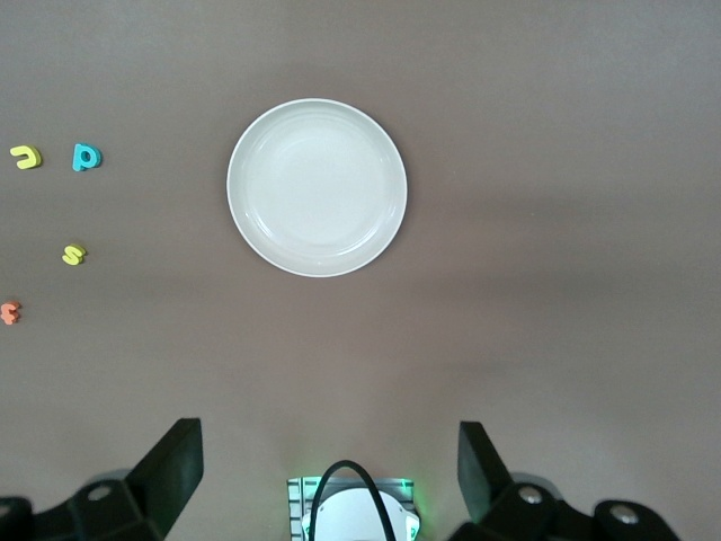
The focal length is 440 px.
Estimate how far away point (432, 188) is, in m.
0.504
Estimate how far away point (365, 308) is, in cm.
56.0
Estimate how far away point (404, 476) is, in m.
0.664
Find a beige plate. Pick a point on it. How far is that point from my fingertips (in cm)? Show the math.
Where the fingertips would meet: pixel (334, 431), depth ≈ 16.4 cm
Beige plate: pixel (317, 186), depth ≈ 49.9 cm
Ahead = object depth - fingertip depth = 49.9 - 16.4 = 33.5 cm
Right of the fingertips ≈ -4.2 cm
Down from the fingertips ≈ -15.8 cm
Straight-line distance = √(ahead² + right² + down²) = √(33.5² + (-4.2)² + (-15.8)²) = 37.3 cm
